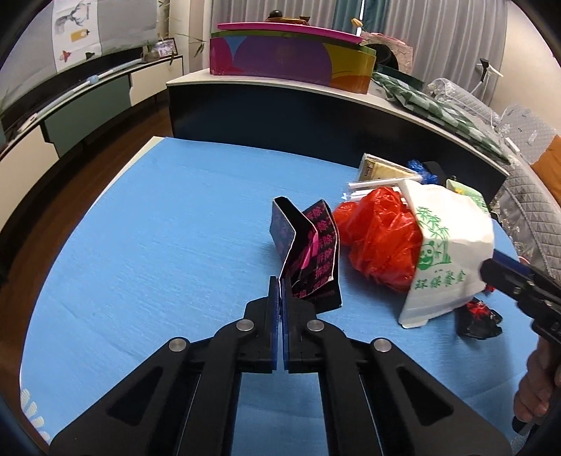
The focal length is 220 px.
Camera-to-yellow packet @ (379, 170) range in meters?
About 0.208 m.
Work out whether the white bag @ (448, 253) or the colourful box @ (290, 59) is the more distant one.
The colourful box.
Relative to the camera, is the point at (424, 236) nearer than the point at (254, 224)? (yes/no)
Yes.
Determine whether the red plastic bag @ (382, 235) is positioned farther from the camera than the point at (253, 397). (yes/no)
Yes.
